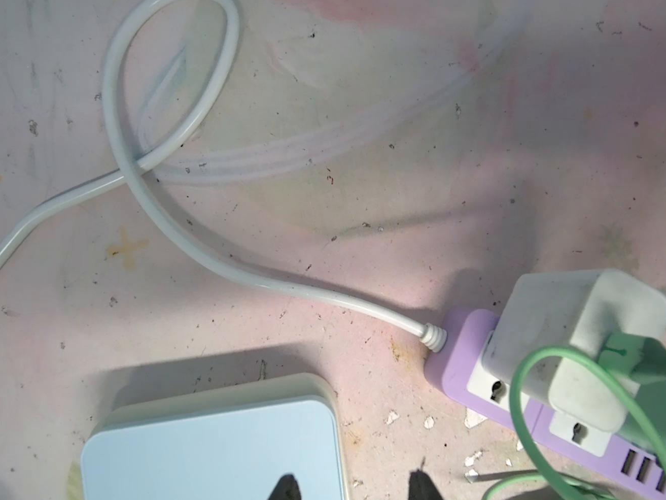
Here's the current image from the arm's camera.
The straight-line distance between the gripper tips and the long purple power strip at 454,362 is 9.7 cm.
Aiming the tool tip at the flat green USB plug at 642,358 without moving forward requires 9.6 cm to the right and 1.6 cm up.
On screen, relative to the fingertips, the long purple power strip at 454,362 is higher.
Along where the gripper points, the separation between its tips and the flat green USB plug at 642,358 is 2.9 cm.
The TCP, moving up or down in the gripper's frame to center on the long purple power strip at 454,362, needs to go 2.5 cm down.
